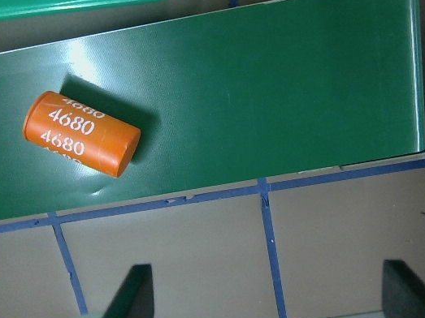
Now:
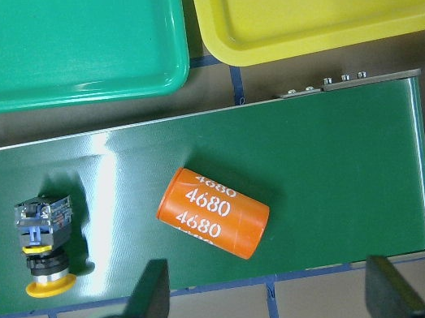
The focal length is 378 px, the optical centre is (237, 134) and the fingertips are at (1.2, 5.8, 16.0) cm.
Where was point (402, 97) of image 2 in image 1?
out of view
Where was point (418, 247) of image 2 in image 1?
[407, 150]
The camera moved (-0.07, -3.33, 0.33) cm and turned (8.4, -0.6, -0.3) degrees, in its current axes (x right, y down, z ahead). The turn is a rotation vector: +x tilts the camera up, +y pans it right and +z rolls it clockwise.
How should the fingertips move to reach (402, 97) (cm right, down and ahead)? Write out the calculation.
Same point in image 1: out of view, so can't triangulate
Estimated depth ≈ 30.5 cm
Right of the camera = (x − centre x) × depth / focal length = (402 − 237) × 30.5 / 378 = 13.3 cm
Down from the camera = (y − centre y) × depth / focal length = (97 − 134) × 30.5 / 378 = -3.0 cm
Offset = (right, down, depth) − fingertips = (13.3, -3.0, 30.5) − (1.2, 5.8, 16.0) = (12.1, -8.8, 14.5) cm
Is that point where the fingertips would close? no
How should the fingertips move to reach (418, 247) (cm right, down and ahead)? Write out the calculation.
Same point in image 1: (407, 150)
Lens distortion: small
Corrected for the turn = (407, 150) rotated by (-8.4, 0.6, 0.3) degrees = (415, 207)
Parallax in y = 207 − 247 = -40 px
Pixels from centre = 207 − 134 = 73 px
Depth = (focal length × move down − pixels from centre × move ahead) / parallax = (378 × (-3.33) − 73 × 0.33) / (-40) = (-1258.74 − 24.09) / (-40) = -1282.83 / (-40) = 32.1 cm
Right of the camera = (x − centre x) × depth / focal length = (418 − 237) × 32.1 / 378 = 15.4 cm
Down from the camera = (y − centre y) × depth / focal length = (247 − 134) × 32.1 / 378 = 9.6 cm
Offset = (right, down, depth) − fingertips = (15.4, 9.6, 32.1) − (1.2, 5.8, 16.0) = (14.2, 3.8, 16.1) cm
Is that point where the fingertips would close? no
